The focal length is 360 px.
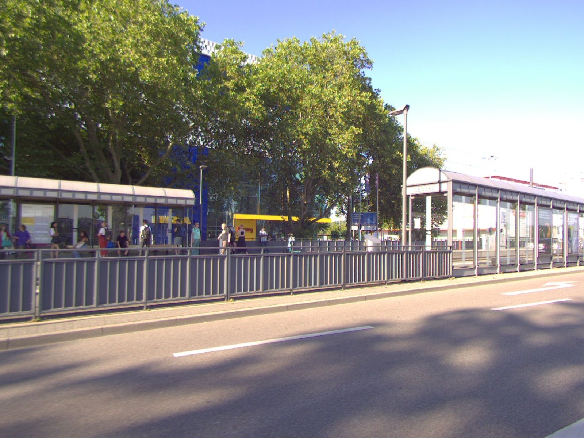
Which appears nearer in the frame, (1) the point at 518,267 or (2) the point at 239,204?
(1) the point at 518,267

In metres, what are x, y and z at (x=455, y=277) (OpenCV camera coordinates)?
(4.68, 1.59, 10.22)

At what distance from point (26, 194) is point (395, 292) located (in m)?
15.5

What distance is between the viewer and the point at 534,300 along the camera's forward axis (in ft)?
25.4

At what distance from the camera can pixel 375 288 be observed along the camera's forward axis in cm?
811

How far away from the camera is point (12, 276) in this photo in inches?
192

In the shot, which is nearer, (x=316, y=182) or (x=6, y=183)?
(x=6, y=183)

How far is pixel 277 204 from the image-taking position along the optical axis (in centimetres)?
3989

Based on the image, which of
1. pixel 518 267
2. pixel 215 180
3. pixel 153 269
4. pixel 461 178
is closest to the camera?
pixel 153 269

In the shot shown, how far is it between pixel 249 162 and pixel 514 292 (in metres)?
32.0

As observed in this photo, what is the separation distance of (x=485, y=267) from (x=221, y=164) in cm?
2867

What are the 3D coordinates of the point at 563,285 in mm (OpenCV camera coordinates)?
(7469, 1762, 9846)

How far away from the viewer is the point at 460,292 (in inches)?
338

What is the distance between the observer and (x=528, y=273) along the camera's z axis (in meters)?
12.0

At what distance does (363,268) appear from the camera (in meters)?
8.55

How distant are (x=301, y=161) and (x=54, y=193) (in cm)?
2656

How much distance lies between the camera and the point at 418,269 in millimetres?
9705

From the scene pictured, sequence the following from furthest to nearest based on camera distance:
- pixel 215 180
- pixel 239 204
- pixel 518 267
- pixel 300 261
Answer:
pixel 239 204 → pixel 215 180 → pixel 518 267 → pixel 300 261

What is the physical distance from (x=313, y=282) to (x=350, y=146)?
2498 cm

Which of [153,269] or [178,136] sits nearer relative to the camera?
[153,269]

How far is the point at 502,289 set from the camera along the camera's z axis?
9.03m

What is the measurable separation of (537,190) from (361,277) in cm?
1051

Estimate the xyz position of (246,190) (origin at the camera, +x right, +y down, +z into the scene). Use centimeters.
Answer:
(-951, -571, 7488)
